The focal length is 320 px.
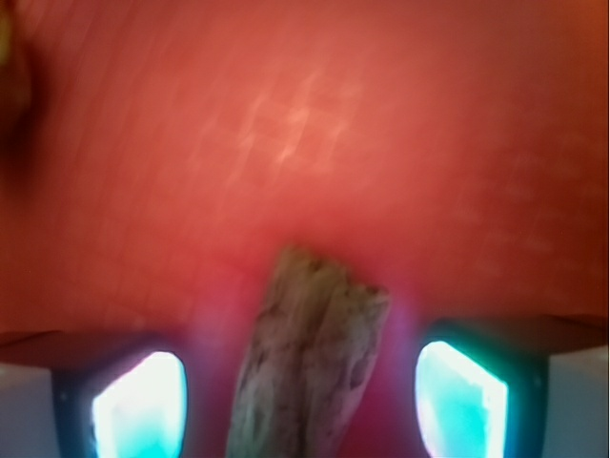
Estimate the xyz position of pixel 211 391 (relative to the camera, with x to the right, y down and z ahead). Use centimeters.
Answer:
(-1.8, 3.6, 7.0)

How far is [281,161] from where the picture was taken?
6.6 cm

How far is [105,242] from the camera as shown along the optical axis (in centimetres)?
7.0

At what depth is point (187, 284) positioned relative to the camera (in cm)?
6.9

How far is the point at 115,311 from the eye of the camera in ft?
0.232

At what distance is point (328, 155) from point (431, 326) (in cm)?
4.2

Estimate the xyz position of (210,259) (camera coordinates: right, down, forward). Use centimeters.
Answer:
(-1.7, 0.6, 6.8)

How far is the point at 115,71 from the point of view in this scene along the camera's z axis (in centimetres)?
6.8

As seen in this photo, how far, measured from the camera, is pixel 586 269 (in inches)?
2.43

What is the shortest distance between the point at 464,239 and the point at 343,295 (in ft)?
0.092

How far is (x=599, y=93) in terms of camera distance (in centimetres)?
5.9

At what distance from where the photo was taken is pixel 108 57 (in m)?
0.068

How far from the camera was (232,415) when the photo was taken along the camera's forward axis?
2.69 inches

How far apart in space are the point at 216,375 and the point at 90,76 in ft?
0.244

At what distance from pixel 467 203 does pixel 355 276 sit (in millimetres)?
27

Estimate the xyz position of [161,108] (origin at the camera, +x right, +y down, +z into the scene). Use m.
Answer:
(-0.028, -0.028, 0.068)

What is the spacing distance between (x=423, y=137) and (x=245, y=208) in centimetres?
4.0
